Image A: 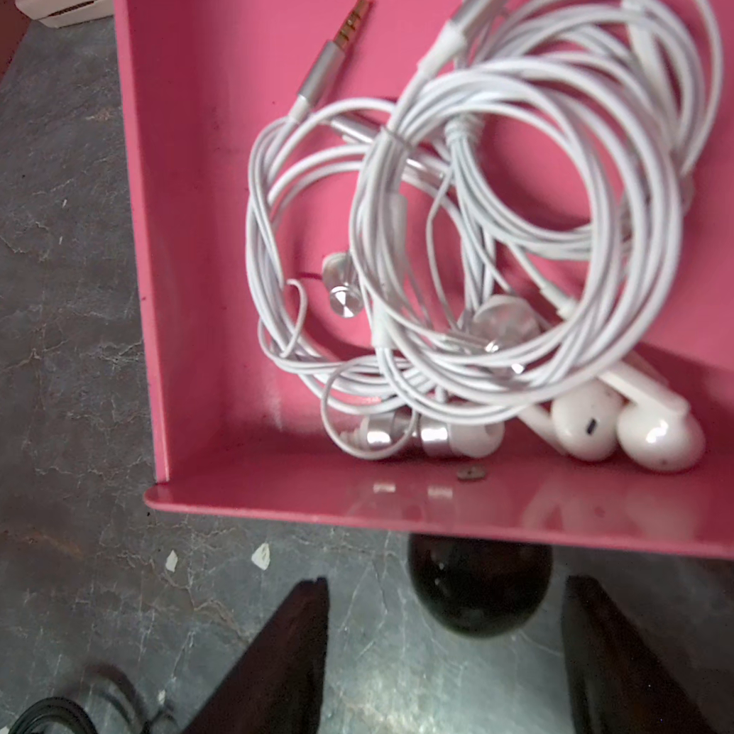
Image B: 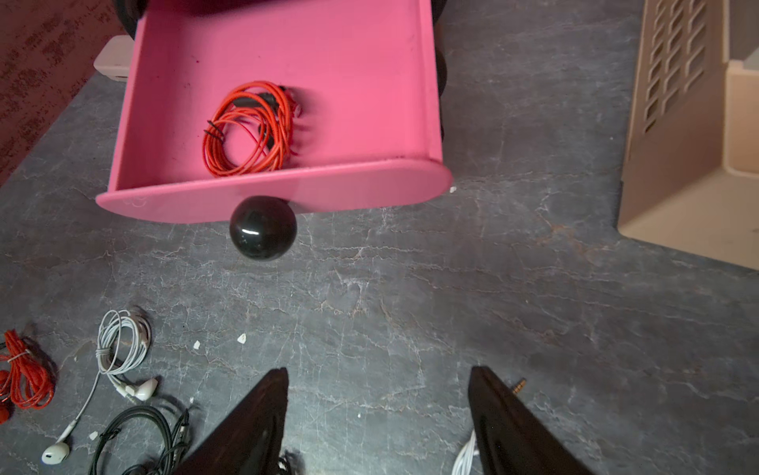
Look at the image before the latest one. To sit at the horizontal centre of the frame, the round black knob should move left.
